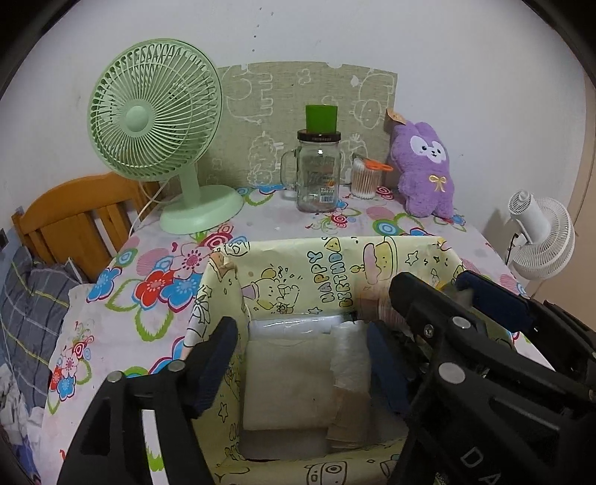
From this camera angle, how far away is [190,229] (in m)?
0.354

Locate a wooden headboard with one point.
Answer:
(74, 216)

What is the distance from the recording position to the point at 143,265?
0.293 m

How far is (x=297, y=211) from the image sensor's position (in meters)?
0.402

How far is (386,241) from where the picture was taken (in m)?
0.170

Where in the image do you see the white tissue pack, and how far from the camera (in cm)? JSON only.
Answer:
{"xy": [350, 358], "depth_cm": 15.1}

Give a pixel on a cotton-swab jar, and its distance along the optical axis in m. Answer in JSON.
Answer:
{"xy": [365, 179], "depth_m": 0.422}

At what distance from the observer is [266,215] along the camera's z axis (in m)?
0.392

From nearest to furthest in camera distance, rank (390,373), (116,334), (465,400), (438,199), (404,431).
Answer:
1. (465,400)
2. (390,373)
3. (404,431)
4. (116,334)
5. (438,199)

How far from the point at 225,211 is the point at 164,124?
19.7 cm

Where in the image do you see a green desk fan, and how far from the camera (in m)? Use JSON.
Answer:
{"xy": [156, 123], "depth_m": 0.202}

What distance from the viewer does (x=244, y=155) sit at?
0.456 metres

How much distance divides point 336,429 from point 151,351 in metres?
0.195

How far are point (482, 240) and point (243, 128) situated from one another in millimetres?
539

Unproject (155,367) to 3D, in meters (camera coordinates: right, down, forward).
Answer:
(-0.145, 0.107, 0.177)

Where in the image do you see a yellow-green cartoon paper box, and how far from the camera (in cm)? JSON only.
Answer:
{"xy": [335, 257], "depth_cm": 17.3}

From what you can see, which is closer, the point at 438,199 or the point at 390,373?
the point at 390,373

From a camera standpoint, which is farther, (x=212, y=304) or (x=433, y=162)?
(x=433, y=162)

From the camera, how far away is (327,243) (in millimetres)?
167

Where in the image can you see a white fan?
[540,239]

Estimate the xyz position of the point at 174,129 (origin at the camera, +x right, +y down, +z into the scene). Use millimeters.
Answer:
(-156, -162, 219)

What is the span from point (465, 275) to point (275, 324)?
163 millimetres

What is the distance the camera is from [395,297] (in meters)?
0.101
